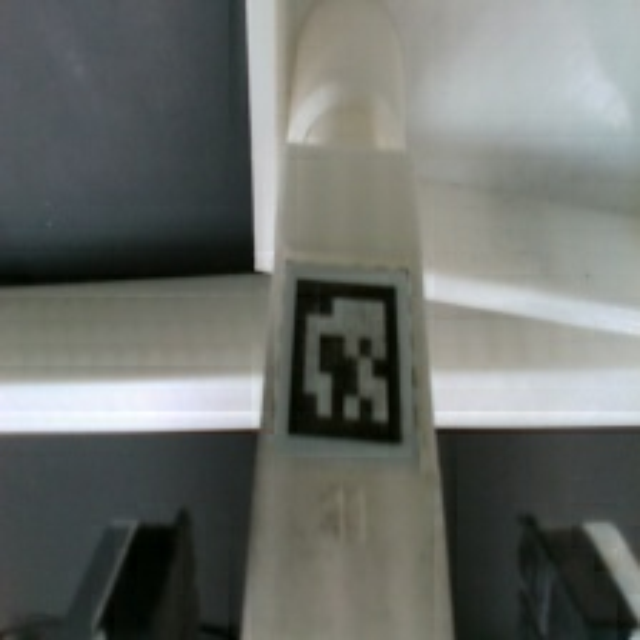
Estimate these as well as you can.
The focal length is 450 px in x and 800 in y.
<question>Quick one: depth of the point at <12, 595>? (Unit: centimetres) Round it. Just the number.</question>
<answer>37</answer>
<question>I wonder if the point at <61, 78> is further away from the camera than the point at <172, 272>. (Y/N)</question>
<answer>N</answer>
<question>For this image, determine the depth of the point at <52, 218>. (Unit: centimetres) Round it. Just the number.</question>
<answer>18</answer>
